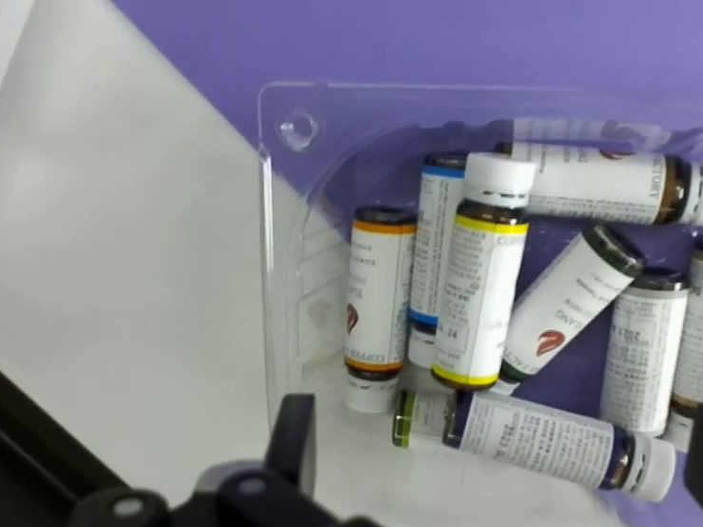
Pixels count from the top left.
max dimension of the bottle at pixel (492,220)	3.1 inches.
